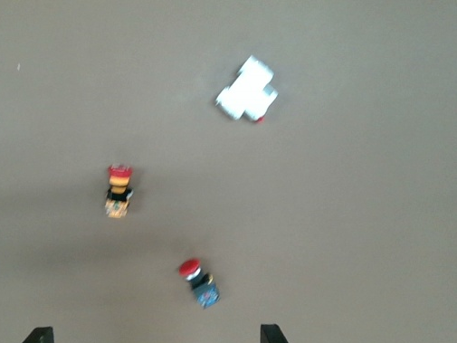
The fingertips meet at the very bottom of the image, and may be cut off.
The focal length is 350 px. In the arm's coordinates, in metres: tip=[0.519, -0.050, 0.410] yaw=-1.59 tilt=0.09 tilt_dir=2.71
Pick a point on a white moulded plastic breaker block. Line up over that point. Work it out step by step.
White moulded plastic breaker block: at (249, 96)
Spot straight below the gripper: (180, 190)
Gap right in the picture ≈ 0.101 m
Gap up in the picture ≈ 0.142 m
Picture right, in the arm's axes = (cos(yaw), sin(yaw)) = (cos(-1.59), sin(-1.59)) = (-0.019, -1.000)
Picture up, in the arm's axes = (-sin(yaw), cos(yaw)) = (1.000, -0.019)
Move = gap right × picture right + gap up × picture up = 0.101 × (-0.019, -1.000) + 0.142 × (1.000, -0.019) = (0.140, -0.104) m
Target = tip + move = (0.519, -0.050) + (0.140, -0.104) = (0.659, -0.154) m
Length of the move = √(0.140² + (-0.104)²) = 0.174 m
Already lined up (within 0.02 m)? 0.174 ≥ 0.02, so no
